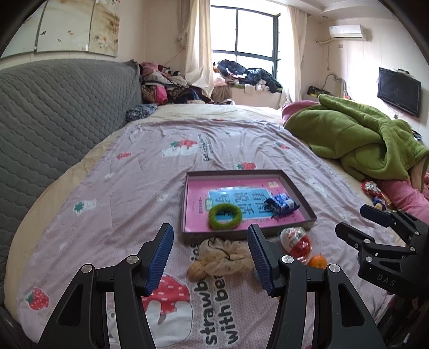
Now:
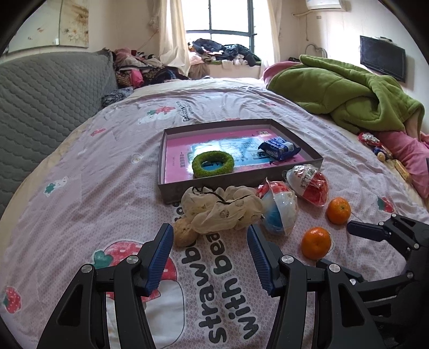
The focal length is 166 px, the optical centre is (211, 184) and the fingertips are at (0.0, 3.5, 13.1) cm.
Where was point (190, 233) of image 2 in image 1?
[203, 272]
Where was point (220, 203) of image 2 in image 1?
[226, 258]
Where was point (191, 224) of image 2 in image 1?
[204, 267]
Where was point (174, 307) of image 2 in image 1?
[185, 319]
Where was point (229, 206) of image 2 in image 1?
[231, 263]
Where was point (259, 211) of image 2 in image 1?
[251, 267]
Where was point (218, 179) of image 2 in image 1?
[227, 232]
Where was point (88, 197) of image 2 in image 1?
[119, 227]
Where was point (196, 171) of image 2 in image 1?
[211, 221]
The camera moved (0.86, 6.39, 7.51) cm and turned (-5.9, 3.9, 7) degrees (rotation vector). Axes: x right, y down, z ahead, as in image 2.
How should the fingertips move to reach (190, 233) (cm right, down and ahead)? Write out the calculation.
In image 1: (203, 272)
Lens distortion: too large to triangulate
Estimated depth ≈ 17.9 cm
Right of the camera ≈ -2.4 cm
Down from the camera ≈ 5.5 cm
Offset = (right, down, depth) − fingertips = (-2.4, 5.5, 17.9) − (0.0, 3.5, 13.1) = (-2.4, 2.0, 4.8) cm
Would the fingertips close on that exact spot? no
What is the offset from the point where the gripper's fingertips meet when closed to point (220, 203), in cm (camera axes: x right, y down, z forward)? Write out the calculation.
In image 1: (226, 258)
Lens distortion: too large to triangulate
Estimated depth ≈ 16.0 cm
Right of the camera = (x − centre x) × depth / focal length = (220 − 211) × 16.0 / 166 = 0.9 cm
Down from the camera = (y − centre y) × depth / focal length = (203 − 184) × 16.0 / 166 = 1.8 cm
Offset = (right, down, depth) − fingertips = (0.9, 1.8, 16.0) − (0.0, 3.5, 13.1) = (0.9, -1.7, 2.9) cm
Would the fingertips close on that exact spot? no
